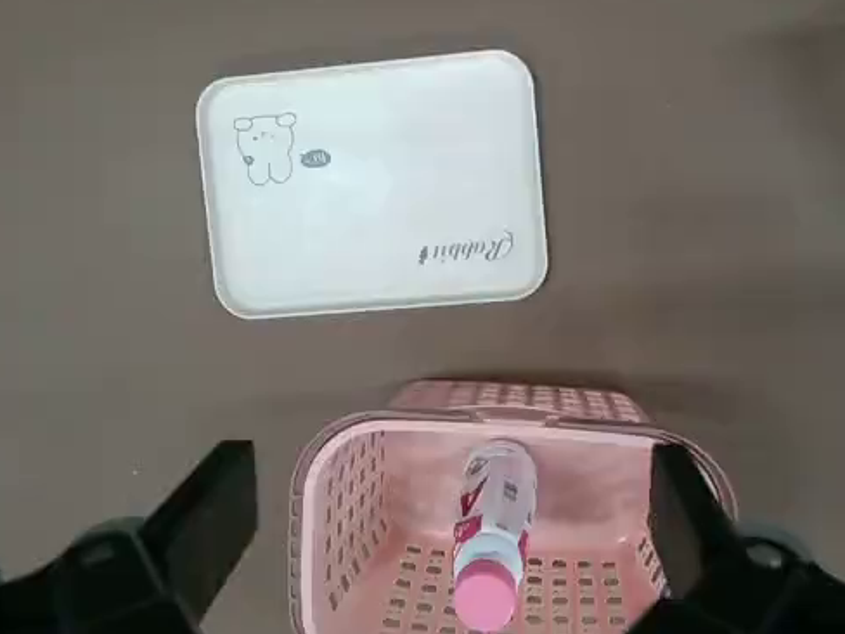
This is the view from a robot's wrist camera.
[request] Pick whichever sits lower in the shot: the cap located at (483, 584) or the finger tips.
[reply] The cap located at (483, 584) is lower in the shot.
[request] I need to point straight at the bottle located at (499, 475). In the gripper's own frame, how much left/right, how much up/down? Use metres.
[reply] It's 0.007 m right and 0.188 m down.
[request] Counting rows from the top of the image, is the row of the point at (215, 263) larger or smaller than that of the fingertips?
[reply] The row number is smaller for the point at (215, 263).
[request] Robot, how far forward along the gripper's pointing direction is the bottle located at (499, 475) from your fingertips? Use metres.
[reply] About 0.358 m along the axis.
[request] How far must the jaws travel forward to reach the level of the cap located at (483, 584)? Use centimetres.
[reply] Around 24.0 cm forward.
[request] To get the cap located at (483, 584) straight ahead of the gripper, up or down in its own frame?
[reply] Go down.
